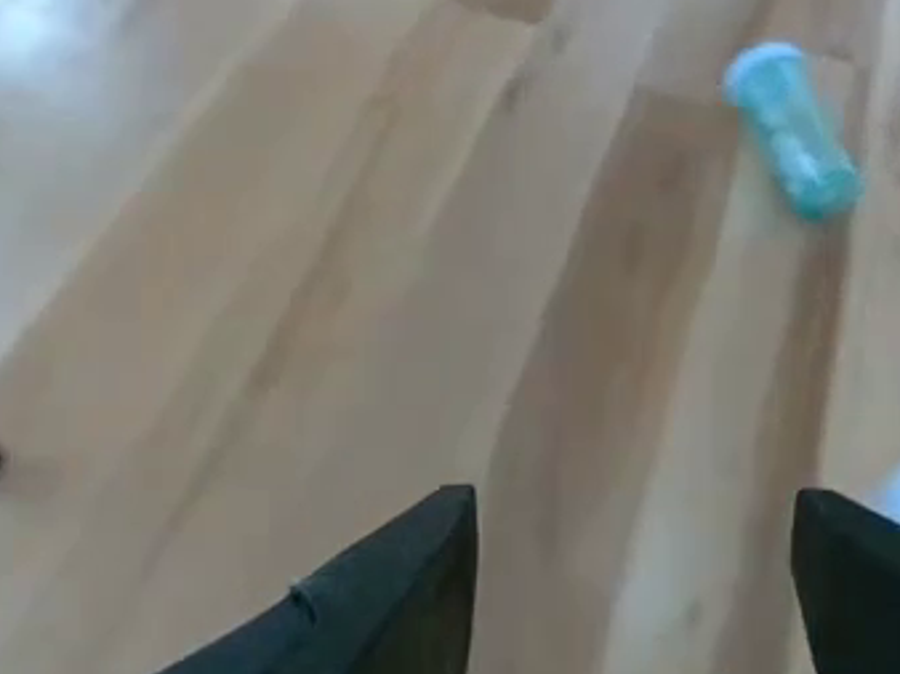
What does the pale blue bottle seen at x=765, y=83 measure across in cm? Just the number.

2.5

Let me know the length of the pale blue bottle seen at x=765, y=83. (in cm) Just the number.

6.5

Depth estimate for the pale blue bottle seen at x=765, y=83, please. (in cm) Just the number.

30.5

